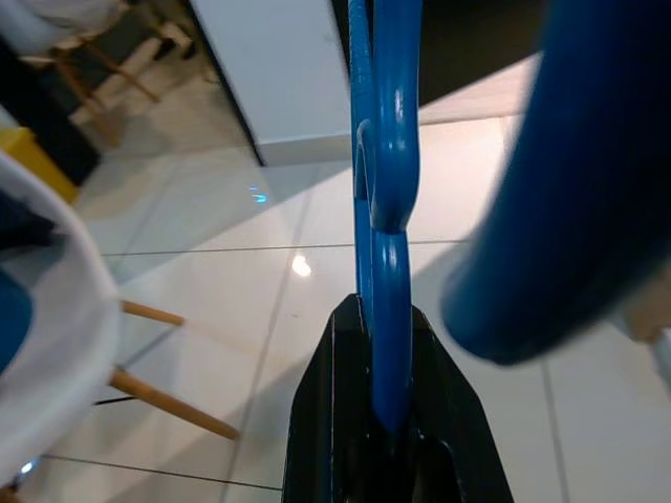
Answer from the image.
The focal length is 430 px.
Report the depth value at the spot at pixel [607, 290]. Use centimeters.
Approx. 10.7 cm.

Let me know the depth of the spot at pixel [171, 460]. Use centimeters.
Approx. 84.0 cm.

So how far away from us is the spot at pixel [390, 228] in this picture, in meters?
Approx. 0.065 m.

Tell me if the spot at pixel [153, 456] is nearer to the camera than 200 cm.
Yes.

